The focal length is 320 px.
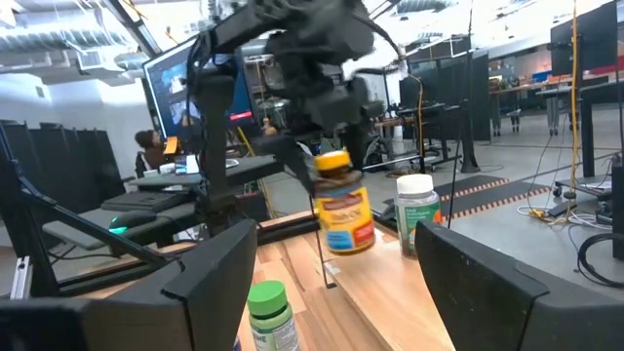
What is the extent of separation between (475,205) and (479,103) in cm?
164.1

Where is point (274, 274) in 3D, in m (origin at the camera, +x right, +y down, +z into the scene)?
(-0.068, 0.183, 0.600)

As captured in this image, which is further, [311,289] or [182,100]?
[182,100]

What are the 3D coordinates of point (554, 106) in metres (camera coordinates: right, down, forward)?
(3.226, -0.940, 4.154)

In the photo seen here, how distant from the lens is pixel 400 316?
0.346 metres

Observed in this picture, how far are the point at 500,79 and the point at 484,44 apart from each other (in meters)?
0.556

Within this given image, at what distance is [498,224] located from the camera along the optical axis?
250.2 cm

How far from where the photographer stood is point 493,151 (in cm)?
435.2

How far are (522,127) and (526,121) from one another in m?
0.104

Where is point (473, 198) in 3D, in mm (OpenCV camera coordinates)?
(1624, 206, 3146)

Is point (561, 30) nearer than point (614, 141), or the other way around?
point (561, 30)

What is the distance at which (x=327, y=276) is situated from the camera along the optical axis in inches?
21.46

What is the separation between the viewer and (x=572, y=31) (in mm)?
2032

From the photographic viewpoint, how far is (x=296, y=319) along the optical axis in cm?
45.1

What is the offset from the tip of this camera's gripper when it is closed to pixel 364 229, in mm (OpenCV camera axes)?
(63, 52, 324)

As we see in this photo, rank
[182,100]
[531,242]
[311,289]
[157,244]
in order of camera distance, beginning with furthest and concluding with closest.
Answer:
[531,242] > [182,100] > [157,244] > [311,289]

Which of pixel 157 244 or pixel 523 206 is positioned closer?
pixel 157 244

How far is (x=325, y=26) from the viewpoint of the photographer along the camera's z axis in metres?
0.336

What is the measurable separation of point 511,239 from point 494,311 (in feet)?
8.488

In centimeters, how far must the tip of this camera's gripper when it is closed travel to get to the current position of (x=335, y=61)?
29.2

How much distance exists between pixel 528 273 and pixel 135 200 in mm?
1333

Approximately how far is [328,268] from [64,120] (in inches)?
191.27

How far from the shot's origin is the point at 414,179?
454 millimetres

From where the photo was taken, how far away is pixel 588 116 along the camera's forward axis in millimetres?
2298

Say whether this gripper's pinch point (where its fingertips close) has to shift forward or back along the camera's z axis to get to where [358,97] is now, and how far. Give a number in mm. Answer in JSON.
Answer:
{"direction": "forward", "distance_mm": 264}

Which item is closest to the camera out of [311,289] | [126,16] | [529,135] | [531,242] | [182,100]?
[311,289]

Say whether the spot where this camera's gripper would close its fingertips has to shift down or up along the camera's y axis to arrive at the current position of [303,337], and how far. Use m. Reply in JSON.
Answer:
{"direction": "down", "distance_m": 0.189}
